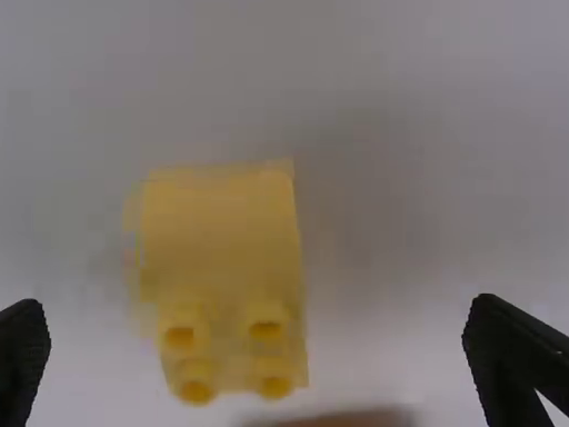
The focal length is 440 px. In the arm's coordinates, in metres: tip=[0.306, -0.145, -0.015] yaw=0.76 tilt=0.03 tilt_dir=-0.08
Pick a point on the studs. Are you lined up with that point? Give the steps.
Studs: at (268, 328)
Spot straight below the gripper: (258, 321)
Error right in the image ~ 0.001 m
Error up in the image ~ 0.003 m
Image right, in the arm's axes = (cos(yaw), sin(yaw)) = (cos(0.76), sin(0.76)) = (0.725, 0.689)
Image up, in the arm's axes = (-sin(yaw), cos(yaw)) = (-0.689, 0.725)
Move = error right * image right + error up * image up = 0.001 * (0.725, 0.689) + 0.003 * (-0.689, 0.725) = (-0.001, 0.003) m
Goal = tip + move = (0.306, -0.145) + (-0.001, 0.003) = (0.305, -0.142) m
Distance to move = sqrt((-0.001)**2 + 0.003**2) = 0.003 m
Lined up (within 0.02 m)? 0.003 < 0.02, so yes
